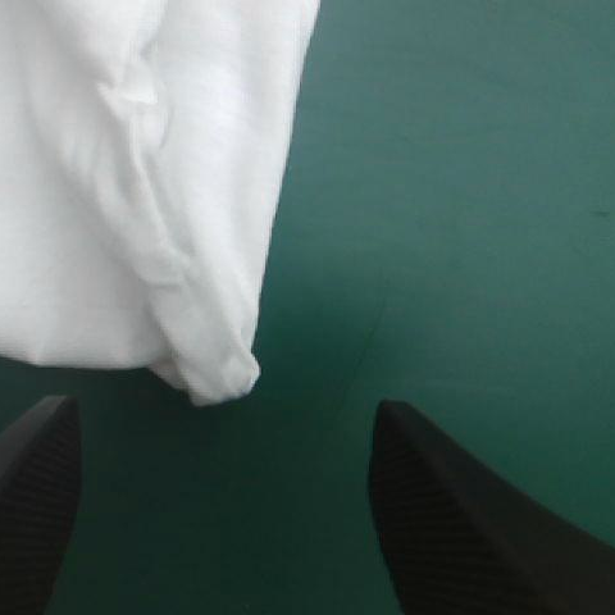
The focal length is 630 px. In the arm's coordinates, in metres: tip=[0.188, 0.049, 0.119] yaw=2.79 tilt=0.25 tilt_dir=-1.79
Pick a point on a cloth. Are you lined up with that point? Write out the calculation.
Cloth: pixel (48, 176)
Spot straight below the gripper: (228, 399)
Offset right in the image ≈ -0.046 m
Offset up in the image ≈ 0.052 m
Image right, in the arm's axes = (cos(yaw), sin(yaw)) = (cos(2.79), sin(2.79)) = (-0.939, 0.344)
Image up, in the arm's axes = (-sin(yaw), cos(yaw)) = (-0.344, -0.939)
Move = offset right × image right + offset up × image up = -0.046 × (-0.939, 0.344) + 0.052 × (-0.344, -0.939) = (0.025, -0.065) m
New position = tip + move = (0.188, 0.049) + (0.025, -0.065) = (0.213, -0.016) m
Distance to move = √(0.025² + (-0.065)²) = 0.070 m
Lined up (within 0.02 m)? 0.070 ≥ 0.02, so no
